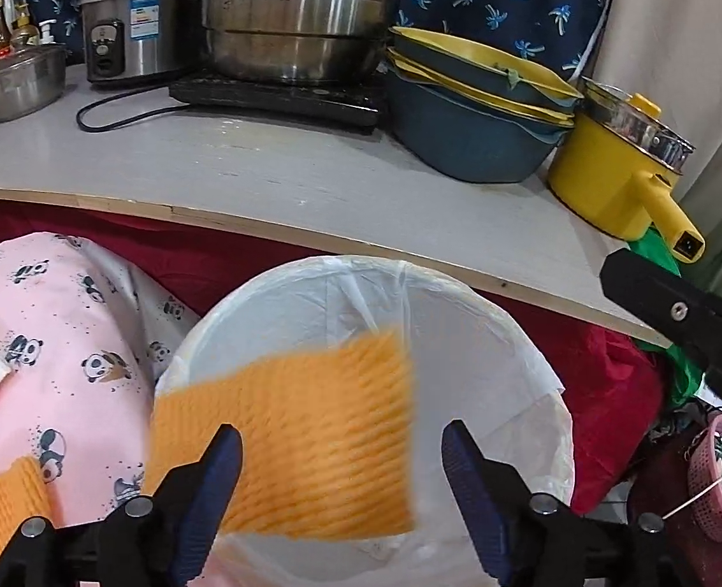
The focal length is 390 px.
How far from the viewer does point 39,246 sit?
0.895 ft

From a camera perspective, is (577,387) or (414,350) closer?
(414,350)

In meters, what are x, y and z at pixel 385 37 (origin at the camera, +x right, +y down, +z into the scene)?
(0.038, -0.346, 0.448)

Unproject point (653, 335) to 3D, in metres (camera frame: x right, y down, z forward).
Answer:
(0.286, 0.034, 0.302)

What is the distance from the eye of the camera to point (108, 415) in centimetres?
18.2

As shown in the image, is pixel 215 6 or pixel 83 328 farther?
pixel 215 6

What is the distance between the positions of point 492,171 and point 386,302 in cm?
21.1

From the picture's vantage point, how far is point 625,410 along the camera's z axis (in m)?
0.547

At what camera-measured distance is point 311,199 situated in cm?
32.8

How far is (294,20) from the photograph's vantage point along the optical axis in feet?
1.220

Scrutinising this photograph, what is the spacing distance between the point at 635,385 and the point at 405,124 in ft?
1.753

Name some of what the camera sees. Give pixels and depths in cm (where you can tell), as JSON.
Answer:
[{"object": "pink basket", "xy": [720, 477]}, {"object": "pink panda cloth", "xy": [84, 318], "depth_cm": 22.9}, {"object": "clear plastic bag", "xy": [524, 357]}, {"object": "blurred orange foam net", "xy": [301, 434]}, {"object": "rice cooker", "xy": [134, 31], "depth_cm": 44.7}]

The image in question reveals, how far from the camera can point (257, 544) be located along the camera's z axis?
0.533ft

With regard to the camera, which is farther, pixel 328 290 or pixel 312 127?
pixel 312 127

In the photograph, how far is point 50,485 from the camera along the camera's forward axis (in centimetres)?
14.6

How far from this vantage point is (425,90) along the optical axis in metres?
0.357

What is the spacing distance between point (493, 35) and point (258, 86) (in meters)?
0.436

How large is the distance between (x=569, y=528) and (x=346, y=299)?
25.6 centimetres
